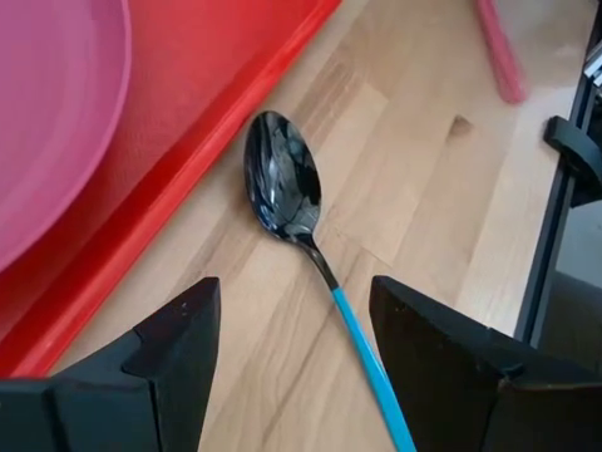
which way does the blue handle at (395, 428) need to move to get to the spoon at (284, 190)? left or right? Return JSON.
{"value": "left"}
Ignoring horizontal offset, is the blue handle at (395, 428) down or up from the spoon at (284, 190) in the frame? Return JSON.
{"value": "down"}
